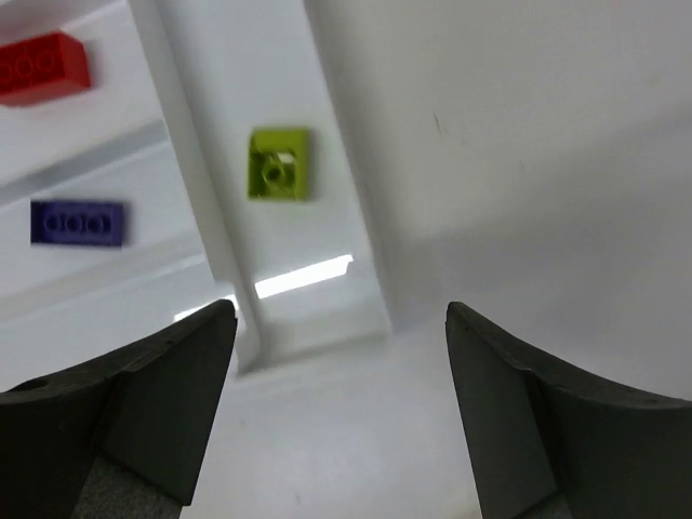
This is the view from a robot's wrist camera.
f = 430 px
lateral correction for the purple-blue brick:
left
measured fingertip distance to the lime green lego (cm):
13
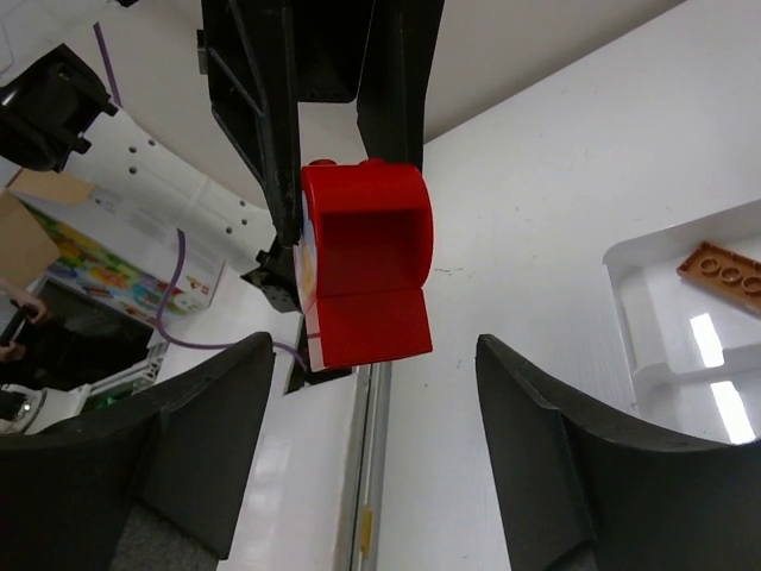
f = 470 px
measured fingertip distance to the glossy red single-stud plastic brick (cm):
3
